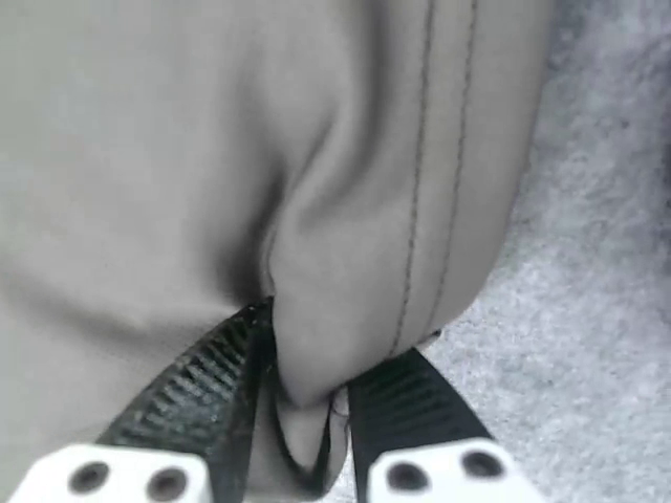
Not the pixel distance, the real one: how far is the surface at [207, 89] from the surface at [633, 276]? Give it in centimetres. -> Just about 10.7 cm.
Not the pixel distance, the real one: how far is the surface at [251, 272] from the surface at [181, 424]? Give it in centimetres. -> Just about 4.8 cm.
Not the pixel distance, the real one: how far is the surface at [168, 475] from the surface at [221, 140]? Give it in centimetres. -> Just about 7.0 cm.
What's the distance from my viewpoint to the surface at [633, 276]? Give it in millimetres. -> Around 111 mm.
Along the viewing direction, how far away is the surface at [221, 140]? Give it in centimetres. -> Its depth is about 11.0 cm.
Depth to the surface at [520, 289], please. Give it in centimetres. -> The camera is 11.4 cm from the surface at [520, 289].
